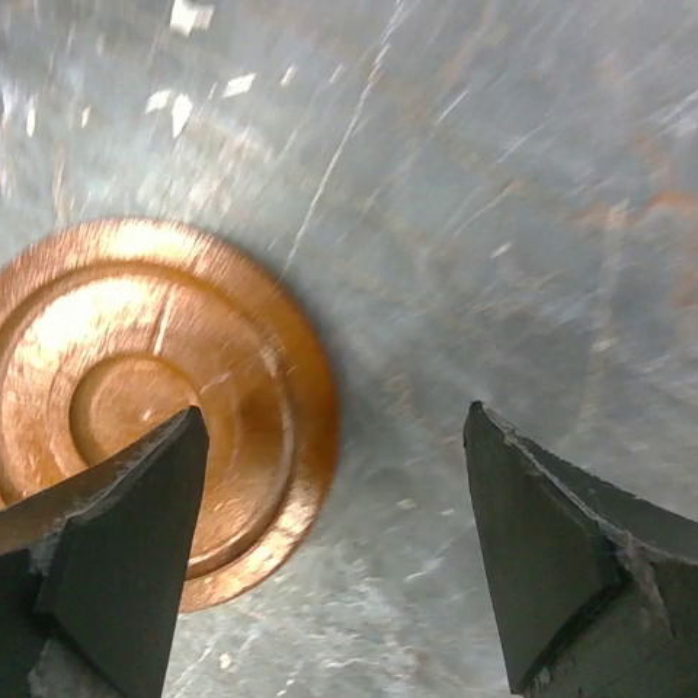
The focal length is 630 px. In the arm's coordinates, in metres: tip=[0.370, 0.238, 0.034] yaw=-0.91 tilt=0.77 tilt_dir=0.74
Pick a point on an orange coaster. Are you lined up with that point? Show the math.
Orange coaster: pixel (133, 323)
Where the gripper would land, going straight down: (340, 407)
Error right in the image ≈ -0.056 m
Error up in the image ≈ 0.022 m
Image right, in the arm's axes = (cos(yaw), sin(yaw)) = (cos(-0.91), sin(-0.91)) = (0.614, -0.790)
Image up, in the arm's axes = (-sin(yaw), cos(yaw)) = (0.790, 0.614)
Move = error right × image right + error up × image up = -0.056 × (0.614, -0.790) + 0.022 × (0.790, 0.614) = (-0.017, 0.058) m
Goal = tip + move = (0.370, 0.238) + (-0.017, 0.058) = (0.353, 0.296) m
Length of the move = √((-0.017)² + 0.058²) = 0.060 m
Lined up (within 0.02 m)? 0.060 ≥ 0.02, so no
